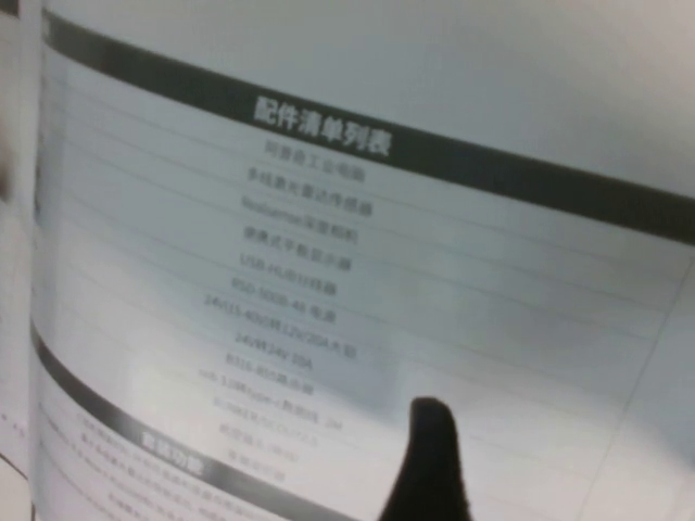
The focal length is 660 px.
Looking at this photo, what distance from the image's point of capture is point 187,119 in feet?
0.397

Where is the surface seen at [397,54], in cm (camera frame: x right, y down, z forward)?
(0.8, -3.4, 10.3)

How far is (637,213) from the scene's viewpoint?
99mm

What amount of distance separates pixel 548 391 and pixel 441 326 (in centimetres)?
2.1

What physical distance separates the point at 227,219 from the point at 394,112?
0.038m

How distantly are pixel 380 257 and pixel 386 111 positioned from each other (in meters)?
0.024

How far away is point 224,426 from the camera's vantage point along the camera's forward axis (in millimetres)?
137

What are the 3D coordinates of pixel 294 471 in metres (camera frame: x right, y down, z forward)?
(-0.010, 0.040, 0.133)

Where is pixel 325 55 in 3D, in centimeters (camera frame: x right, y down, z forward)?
(-0.3, -3.6, 10.7)

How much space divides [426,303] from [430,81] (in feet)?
0.119

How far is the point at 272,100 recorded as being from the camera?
11.3 centimetres

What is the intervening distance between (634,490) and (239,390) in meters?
0.075

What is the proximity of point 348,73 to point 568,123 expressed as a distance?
35mm

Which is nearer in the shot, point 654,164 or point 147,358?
point 654,164

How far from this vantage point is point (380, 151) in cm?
10.8

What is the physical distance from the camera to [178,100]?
0.121 meters

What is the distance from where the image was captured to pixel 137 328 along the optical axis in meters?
0.141

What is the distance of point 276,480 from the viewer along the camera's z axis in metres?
0.136

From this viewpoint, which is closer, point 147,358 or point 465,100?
point 465,100

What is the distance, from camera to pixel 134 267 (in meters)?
0.137
